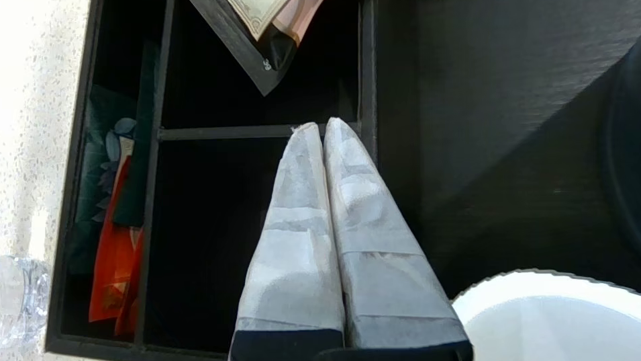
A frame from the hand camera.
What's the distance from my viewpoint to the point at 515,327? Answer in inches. About 7.1 in.
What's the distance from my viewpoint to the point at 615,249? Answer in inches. About 6.7 in.
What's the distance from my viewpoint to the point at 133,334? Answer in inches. About 6.4 in.
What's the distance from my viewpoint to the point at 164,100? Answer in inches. About 6.5 in.
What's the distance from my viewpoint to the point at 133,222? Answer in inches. About 6.6 in.
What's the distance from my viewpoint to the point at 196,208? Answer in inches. About 7.2 in.
